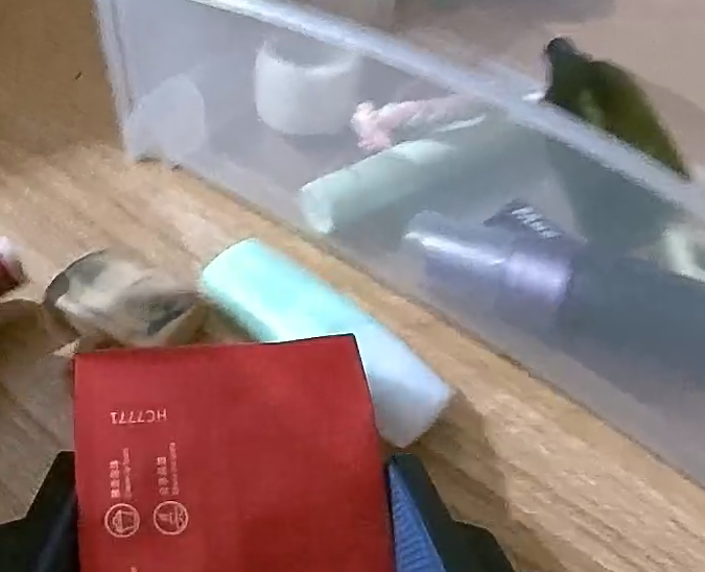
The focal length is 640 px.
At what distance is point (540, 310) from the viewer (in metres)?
0.156

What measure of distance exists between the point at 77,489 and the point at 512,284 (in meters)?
0.110

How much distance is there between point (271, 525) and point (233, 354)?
0.033 meters

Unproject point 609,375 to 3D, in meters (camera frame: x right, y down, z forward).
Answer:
(0.066, 0.022, 0.154)

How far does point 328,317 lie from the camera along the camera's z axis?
0.161 m

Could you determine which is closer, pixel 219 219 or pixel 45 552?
pixel 45 552

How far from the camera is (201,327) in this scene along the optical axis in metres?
0.171

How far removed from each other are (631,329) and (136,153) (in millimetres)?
168

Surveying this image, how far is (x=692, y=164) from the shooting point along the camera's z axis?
0.253 meters

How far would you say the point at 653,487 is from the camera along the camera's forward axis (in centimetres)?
15.4

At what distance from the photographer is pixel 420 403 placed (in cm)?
14.9

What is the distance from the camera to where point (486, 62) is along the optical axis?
284mm

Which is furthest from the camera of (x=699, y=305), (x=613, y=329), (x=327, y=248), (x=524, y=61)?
(x=524, y=61)

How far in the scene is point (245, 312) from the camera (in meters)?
0.166

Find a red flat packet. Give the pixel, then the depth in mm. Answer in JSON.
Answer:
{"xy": [244, 556], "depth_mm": 97}

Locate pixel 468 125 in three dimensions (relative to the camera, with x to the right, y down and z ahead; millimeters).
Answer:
(25, -34, 133)

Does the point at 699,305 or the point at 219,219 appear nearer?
the point at 699,305

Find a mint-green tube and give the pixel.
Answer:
(315, 330)

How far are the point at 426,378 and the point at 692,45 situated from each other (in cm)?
18.4
